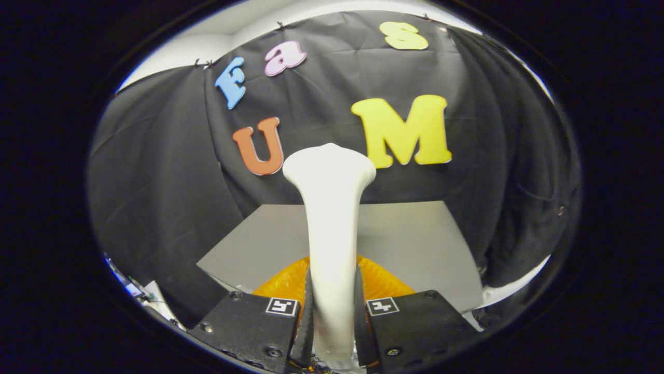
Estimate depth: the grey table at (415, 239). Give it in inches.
That's 10.2 inches.

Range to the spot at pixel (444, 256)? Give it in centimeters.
The depth is 20.0 centimeters.

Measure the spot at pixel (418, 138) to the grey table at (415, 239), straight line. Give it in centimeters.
Just about 44.9 centimeters.

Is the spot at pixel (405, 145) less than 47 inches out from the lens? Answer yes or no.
yes

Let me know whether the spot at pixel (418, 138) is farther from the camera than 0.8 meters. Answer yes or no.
no

